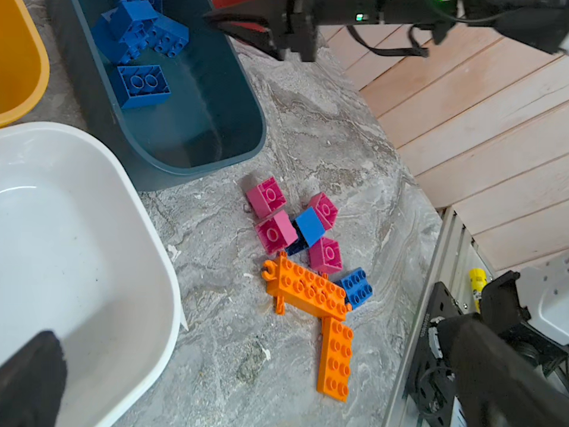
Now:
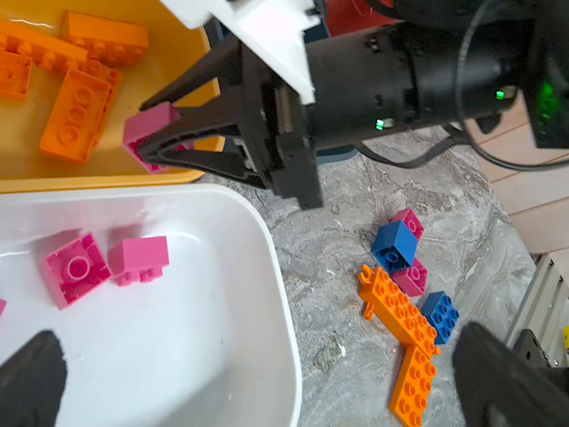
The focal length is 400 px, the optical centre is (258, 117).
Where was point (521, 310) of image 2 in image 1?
[433, 264]
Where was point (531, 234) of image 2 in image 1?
[436, 190]
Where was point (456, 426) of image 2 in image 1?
[383, 395]
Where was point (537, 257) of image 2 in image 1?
[442, 211]
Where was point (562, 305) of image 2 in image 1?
[466, 251]
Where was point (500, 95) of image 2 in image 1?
moved
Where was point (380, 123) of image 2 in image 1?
moved
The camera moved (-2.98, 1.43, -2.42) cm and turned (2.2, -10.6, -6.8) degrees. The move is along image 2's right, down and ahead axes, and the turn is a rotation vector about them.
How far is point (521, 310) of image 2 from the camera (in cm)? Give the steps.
Match in image 1: (433, 264)
Lens distortion: small, but non-square pixels can throw off triangulation
Depth by eye ≈ 59.6 cm
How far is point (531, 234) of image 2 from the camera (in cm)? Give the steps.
Match in image 1: (436, 190)
Lens distortion: small, but non-square pixels can throw off triangulation
Depth by eye ≈ 74.9 cm
